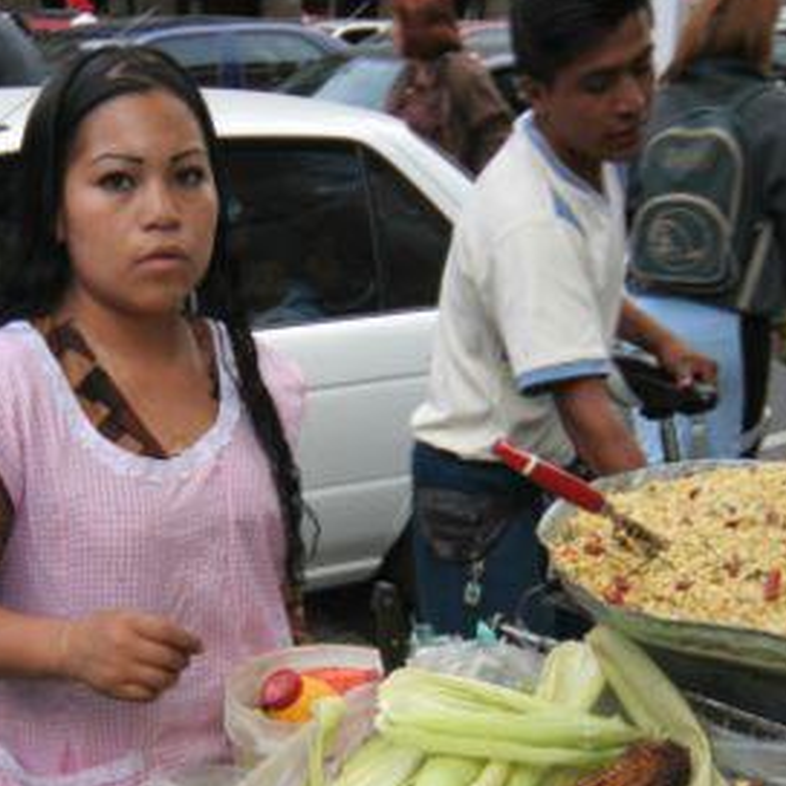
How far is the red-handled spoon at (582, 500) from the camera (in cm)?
186.1
